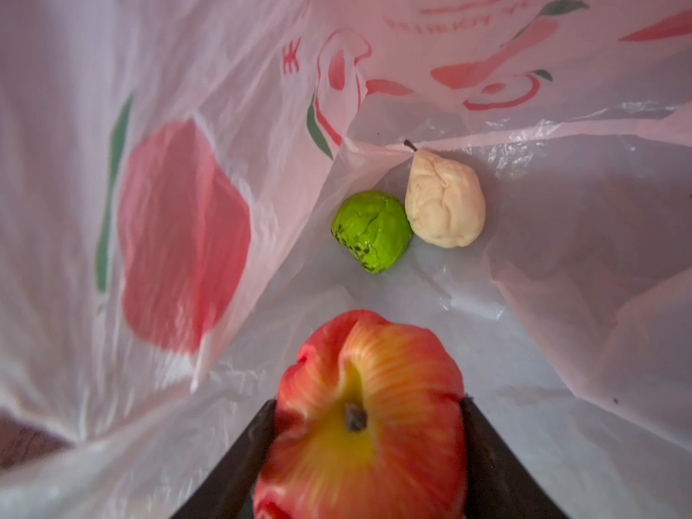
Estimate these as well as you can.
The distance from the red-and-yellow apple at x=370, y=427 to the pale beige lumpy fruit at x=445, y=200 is nineteen centimetres.
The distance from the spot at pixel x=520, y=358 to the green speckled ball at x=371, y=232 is fifteen centimetres.
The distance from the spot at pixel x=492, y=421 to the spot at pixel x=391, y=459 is nineteen centimetres.
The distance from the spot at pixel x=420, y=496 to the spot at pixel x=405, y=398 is two centimetres.
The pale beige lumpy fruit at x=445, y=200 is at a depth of twenty-three centimetres.
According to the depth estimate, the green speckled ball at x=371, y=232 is twenty-six centimetres from the camera.
